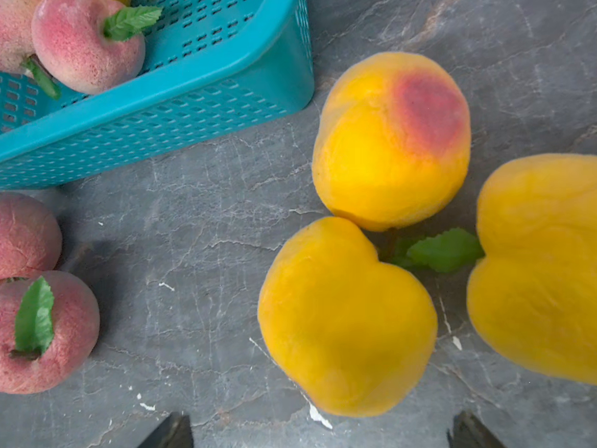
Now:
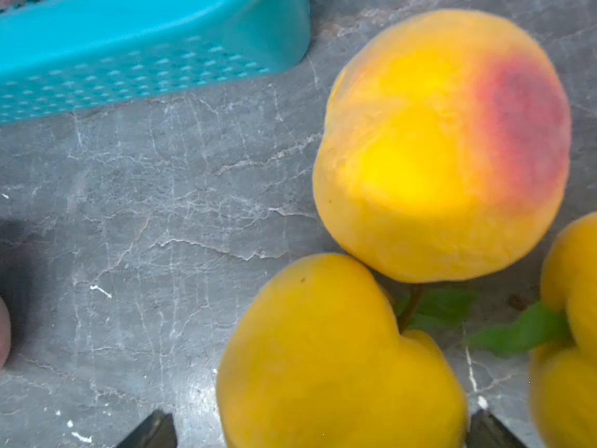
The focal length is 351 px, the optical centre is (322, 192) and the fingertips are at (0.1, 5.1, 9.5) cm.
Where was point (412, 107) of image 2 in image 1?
[356, 105]
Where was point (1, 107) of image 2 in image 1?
[100, 155]
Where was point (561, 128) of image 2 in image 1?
[456, 112]
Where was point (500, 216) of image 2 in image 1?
[414, 162]
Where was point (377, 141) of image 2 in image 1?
[339, 127]
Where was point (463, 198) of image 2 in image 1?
[388, 151]
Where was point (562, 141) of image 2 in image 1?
[456, 119]
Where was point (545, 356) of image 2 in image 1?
[476, 271]
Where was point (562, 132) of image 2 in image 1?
[456, 114]
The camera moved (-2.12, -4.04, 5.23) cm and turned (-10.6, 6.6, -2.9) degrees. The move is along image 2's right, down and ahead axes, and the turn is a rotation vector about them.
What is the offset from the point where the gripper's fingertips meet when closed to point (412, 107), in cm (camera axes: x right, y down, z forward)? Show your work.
In image 1: (356, 105)
Lens distortion: small
With the camera's turn undone = (356, 105) rotated by (10.6, -6.6, 2.9) degrees = (323, 34)
Parallax in x = 323 - 412 = -89 px
Pixels from centre = 323 - 322 = 1 px
Depth = (focal length * move right - pixels from centre * move ahead) / parallax = (351 * (-2.12) - 1 * 5.23) / (-89) = (-744.12 - 5.23) / (-89) = -749.35 / (-89) = 8.4 cm
Right of the camera = (x - centre x) * depth / focal length = (412 - 322) * 8.4 / 351 = 2.2 cm
Down from the camera = (y - centre y) * depth / focal length = (107 - 192) * 8.4 / 351 = -2.0 cm
Offset = (right, down, depth) - fingertips = (2.2, -2.0, 8.4) - (0.1, 5.1, 9.5) = (2.1, -7.1, -1.1) cm
Between the fingers? no
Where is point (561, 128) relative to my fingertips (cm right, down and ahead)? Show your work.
In image 1: (456, 112)
Lens distortion: small
With the camera's turn undone = (456, 112) rotated by (10.6, -6.6, 2.9) degrees = (423, 51)
Parallax in x = 423 - 561 = -138 px
Pixels from centre = 423 - 322 = 101 px
Depth = (focal length * move right - pixels from centre * move ahead) / parallax = (351 * (-2.12) - 101 * 5.23) / (-138) = (-744.12 - 528.23) / (-138) = -1272.35 / (-138) = 9.2 cm
Right of the camera = (x - centre x) * depth / focal length = (561 - 322) * 9.2 / 351 = 6.3 cm
Down from the camera = (y - centre y) * depth / focal length = (128 - 192) * 9.2 / 351 = -1.7 cm
Offset = (right, down, depth) - fingertips = (6.3, -1.7, 9.2) - (0.1, 5.1, 9.5) = (6.2, -6.8, -0.3) cm
Between the fingers? no
